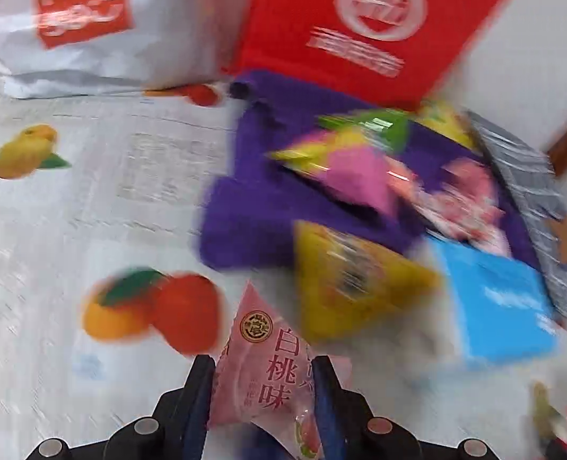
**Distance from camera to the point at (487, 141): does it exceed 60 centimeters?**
No

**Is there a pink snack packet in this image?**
Yes

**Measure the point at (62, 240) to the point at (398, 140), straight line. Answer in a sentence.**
As the crow flies, the point at (62, 240) to the point at (398, 140) is 28.9 centimeters.

